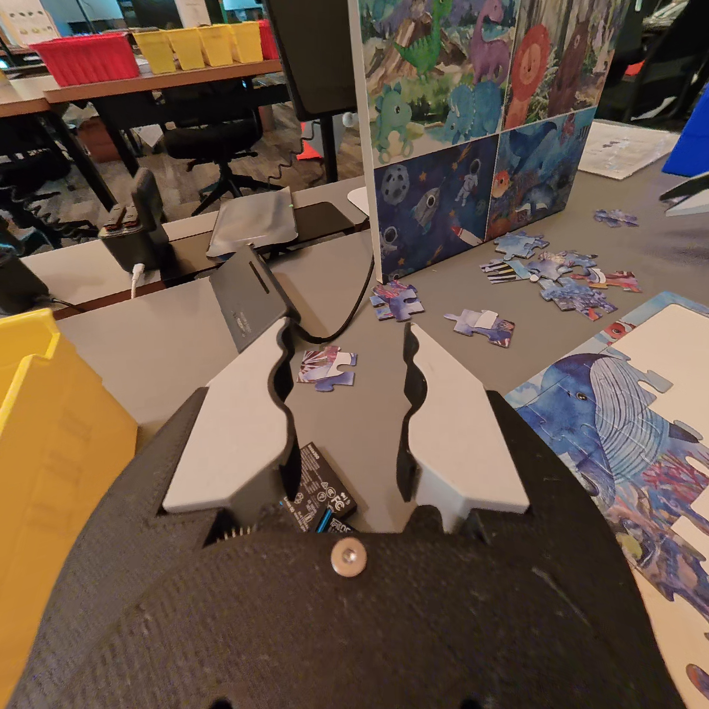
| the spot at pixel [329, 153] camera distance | 179.2 cm. |
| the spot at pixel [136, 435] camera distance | 22.3 cm. |
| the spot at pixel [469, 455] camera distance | 7.2 cm. |
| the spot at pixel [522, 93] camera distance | 28.4 cm. |
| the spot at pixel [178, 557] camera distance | 5.3 cm. |
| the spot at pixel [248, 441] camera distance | 7.5 cm. |
